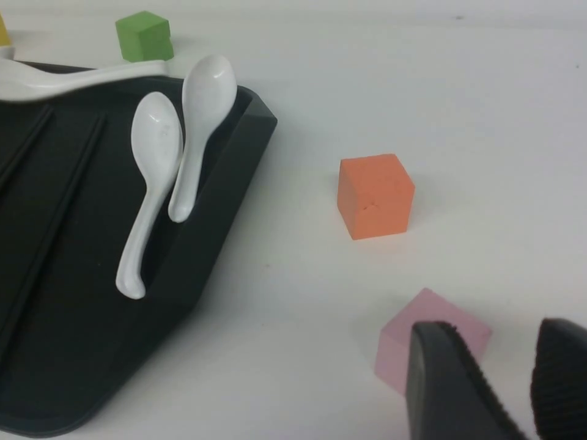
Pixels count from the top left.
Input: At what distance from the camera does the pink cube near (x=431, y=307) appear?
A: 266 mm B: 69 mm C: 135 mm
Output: A: 266 mm
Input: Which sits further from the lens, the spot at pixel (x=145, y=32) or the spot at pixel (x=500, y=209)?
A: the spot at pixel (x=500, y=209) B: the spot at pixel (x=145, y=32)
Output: B: the spot at pixel (x=145, y=32)
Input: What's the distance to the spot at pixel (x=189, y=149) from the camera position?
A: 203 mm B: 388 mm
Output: B: 388 mm
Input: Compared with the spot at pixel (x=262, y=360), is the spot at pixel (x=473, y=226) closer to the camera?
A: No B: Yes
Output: A: No
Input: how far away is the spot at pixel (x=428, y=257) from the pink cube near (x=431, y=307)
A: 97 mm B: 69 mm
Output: B: 69 mm
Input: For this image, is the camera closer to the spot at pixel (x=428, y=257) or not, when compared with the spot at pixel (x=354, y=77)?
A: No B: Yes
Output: B: Yes
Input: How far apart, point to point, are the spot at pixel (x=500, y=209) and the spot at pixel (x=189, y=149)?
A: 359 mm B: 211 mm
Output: B: 211 mm
